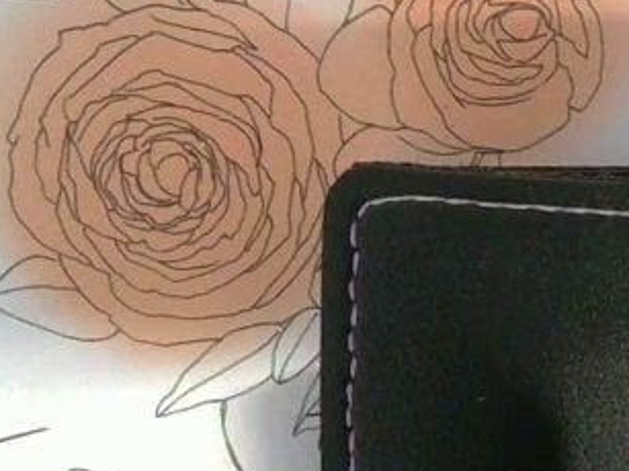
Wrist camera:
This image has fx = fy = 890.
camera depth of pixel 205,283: 11.5 centimeters.
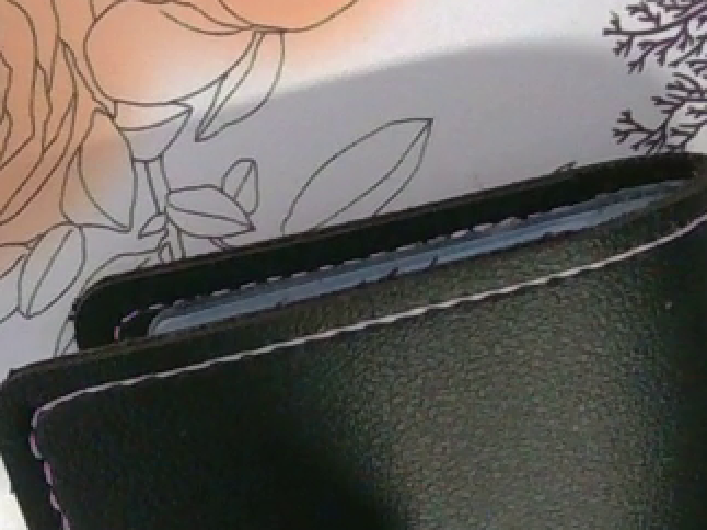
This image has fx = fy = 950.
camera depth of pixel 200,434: 9.0 centimeters.
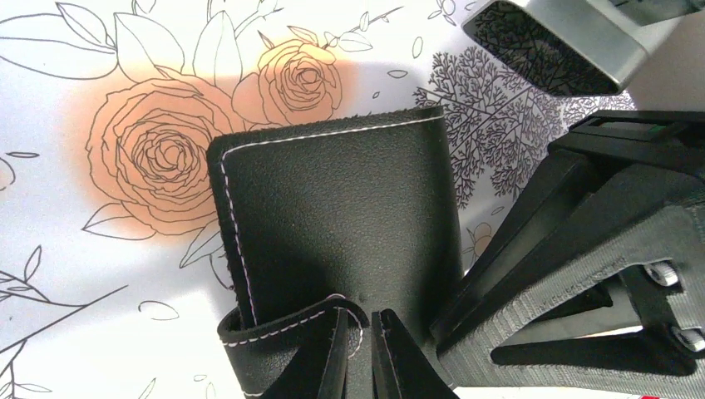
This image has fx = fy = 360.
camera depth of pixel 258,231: 9.2 centimeters.
